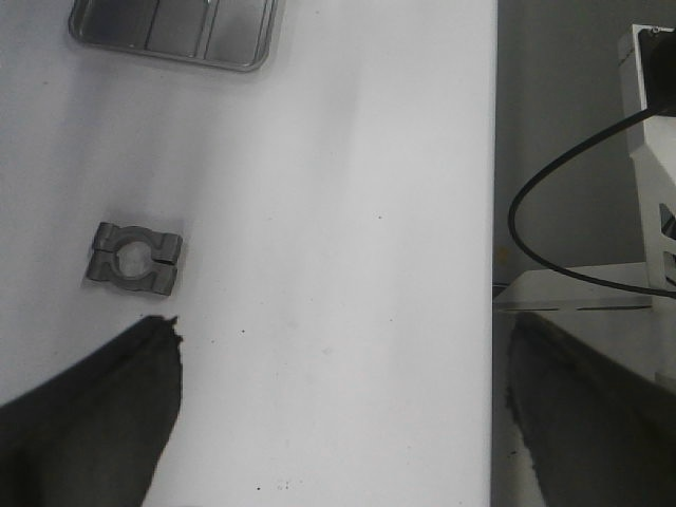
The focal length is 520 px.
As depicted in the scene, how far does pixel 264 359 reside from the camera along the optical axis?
1.079 feet

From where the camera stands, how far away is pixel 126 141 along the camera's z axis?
362 millimetres

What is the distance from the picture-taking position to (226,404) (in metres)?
0.319

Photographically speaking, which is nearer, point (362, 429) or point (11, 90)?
point (362, 429)

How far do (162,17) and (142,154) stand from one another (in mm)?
111

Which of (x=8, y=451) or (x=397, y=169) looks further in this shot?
(x=397, y=169)

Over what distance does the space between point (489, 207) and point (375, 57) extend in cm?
14.6

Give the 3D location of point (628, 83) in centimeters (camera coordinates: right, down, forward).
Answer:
(23.2, -11.7, 41.8)

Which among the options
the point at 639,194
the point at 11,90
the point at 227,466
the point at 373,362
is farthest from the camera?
the point at 639,194

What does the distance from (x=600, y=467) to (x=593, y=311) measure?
2.294 ft

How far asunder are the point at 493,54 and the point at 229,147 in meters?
0.222

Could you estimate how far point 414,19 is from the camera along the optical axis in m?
0.418

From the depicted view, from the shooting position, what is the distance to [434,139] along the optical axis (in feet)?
1.270

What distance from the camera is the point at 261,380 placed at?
325 mm

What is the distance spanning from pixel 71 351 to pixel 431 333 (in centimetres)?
22.6

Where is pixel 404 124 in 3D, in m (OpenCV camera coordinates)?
(0.049, -0.079, 0.389)

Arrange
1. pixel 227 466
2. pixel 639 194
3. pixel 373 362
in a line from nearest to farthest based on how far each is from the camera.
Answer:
pixel 227 466 → pixel 373 362 → pixel 639 194

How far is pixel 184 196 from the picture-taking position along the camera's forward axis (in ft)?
1.164

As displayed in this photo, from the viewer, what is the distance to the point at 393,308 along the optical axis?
346 mm

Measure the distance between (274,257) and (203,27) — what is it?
0.185 meters

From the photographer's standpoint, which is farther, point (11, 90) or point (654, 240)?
point (654, 240)

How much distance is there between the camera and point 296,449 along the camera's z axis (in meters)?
0.315

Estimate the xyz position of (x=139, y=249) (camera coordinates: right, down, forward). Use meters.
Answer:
(-0.129, 0.013, 0.336)
